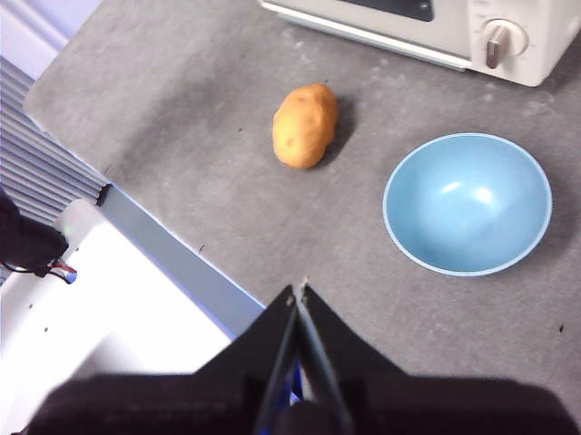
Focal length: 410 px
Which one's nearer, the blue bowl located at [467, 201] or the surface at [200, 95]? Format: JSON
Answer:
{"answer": "blue bowl located at [467, 201]"}
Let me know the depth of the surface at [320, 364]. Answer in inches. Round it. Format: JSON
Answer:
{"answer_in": 4}
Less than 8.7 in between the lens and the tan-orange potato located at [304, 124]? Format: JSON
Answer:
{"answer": false}
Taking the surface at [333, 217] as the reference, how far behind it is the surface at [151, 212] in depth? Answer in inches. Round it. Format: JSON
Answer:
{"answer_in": 4}
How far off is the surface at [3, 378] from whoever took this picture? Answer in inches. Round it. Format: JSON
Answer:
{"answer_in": 20}
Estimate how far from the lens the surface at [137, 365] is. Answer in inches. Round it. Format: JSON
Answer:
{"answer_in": 17}
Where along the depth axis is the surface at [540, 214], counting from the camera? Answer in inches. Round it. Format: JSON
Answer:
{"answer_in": 12}
